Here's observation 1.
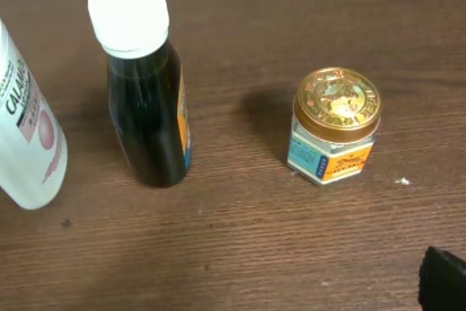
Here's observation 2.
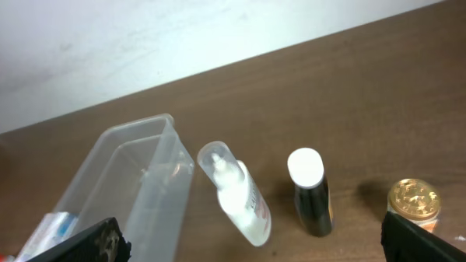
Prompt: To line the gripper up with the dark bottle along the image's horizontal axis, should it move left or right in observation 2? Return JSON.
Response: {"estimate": "right"}

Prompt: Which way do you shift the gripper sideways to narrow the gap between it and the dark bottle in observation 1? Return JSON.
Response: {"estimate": "left"}

